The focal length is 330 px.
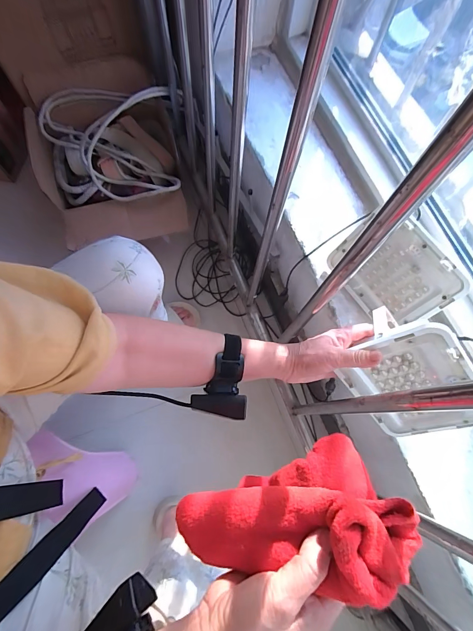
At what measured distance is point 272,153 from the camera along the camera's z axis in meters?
0.65

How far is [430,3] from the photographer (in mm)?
479

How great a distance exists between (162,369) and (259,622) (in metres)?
0.23

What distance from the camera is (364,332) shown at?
1.437ft

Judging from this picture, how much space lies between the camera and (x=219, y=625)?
9.28 inches

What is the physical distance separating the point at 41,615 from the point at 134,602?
0.14 m

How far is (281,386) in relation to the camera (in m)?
0.70

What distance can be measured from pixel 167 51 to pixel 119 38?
0.575 ft

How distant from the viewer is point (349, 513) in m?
0.23

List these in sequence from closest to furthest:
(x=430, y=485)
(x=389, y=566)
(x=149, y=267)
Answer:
1. (x=389, y=566)
2. (x=149, y=267)
3. (x=430, y=485)

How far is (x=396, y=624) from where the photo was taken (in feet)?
1.84

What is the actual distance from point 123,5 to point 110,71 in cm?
15.0

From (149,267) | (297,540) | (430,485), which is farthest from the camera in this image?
(430,485)

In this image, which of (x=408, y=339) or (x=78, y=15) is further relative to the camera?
(x=78, y=15)

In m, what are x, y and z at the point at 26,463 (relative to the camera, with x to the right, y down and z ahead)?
(-0.255, 0.180, 0.399)

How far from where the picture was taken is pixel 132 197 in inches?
31.36

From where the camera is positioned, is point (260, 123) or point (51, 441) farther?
point (260, 123)

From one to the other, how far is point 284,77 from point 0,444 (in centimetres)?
81.5

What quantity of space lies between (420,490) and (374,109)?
0.67 meters

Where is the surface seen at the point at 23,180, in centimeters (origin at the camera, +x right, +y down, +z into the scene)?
(-63.7, -40.4, 98.5)

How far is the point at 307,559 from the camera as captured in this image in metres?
0.24

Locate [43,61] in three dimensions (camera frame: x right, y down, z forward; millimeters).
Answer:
(-462, -608, 788)

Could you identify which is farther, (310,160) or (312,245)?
(310,160)
